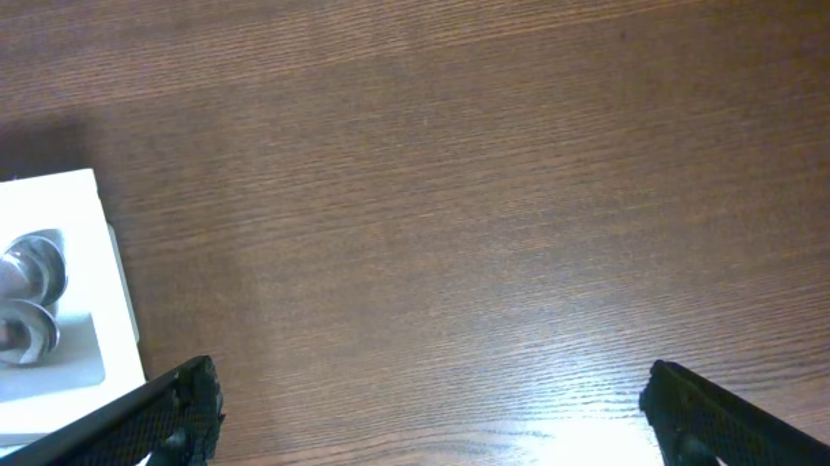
Prompt: Sideways, where's the metal utensil near [29, 324] compared to the fingertips? [cm] No need to be exact.
Response: Estimate: 23 centimetres left.

Prompt: what is distance of the metal utensil near [29, 324] to the camera
[cm] No need to be exact.
Response: About 25 centimetres.

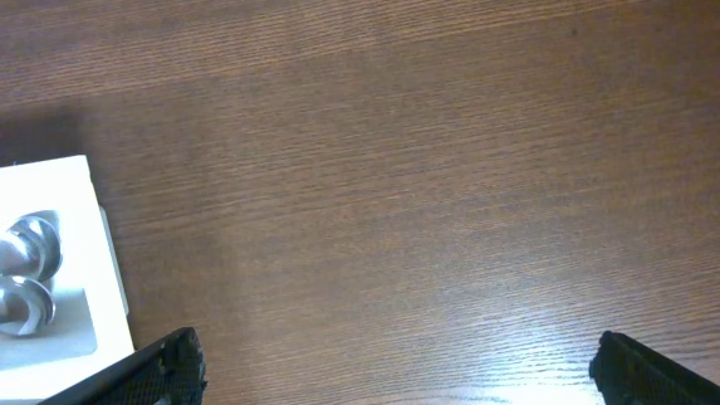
Prompt: Sideways, where's the metal utensil near [27, 298] compared to the fingertips? [cm] No need to be exact.
Response: Estimate: 23 centimetres left.

Prompt: what is distance of the metal utensil near [27, 298] to the camera
[cm] No need to be exact.
Response: About 25 centimetres.

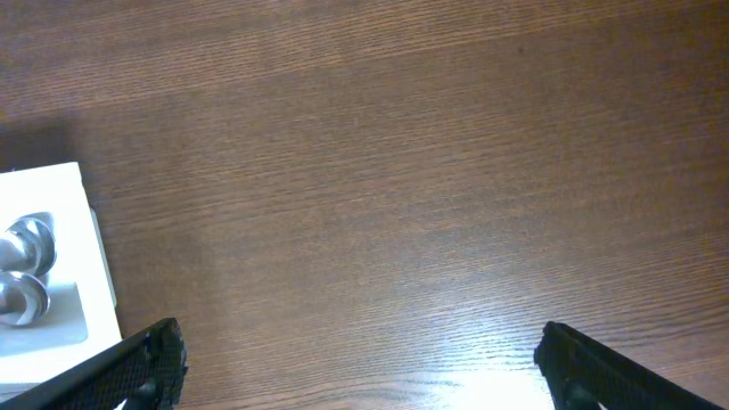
Prompt: Sideways, where's the metal utensil near [24, 294] compared to the fingertips? [cm] No need to be exact.
Response: Estimate: 23 centimetres left.

Prompt: what is distance of the metal utensil near [24, 294] to the camera
[cm] No need to be exact.
Response: About 25 centimetres.

